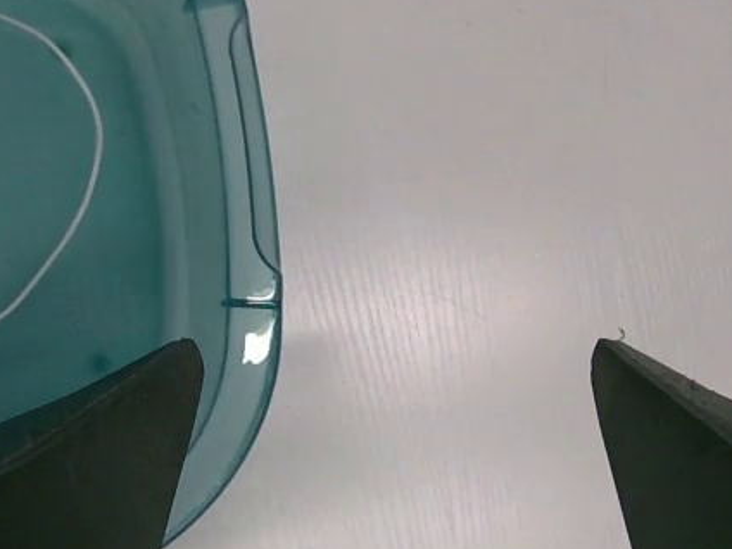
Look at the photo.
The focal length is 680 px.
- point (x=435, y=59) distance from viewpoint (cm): 32.0
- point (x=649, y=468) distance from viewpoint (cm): 11.3
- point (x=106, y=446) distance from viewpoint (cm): 10.6
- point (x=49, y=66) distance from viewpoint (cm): 27.9
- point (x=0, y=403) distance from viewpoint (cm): 26.6
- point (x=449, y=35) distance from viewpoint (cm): 32.3
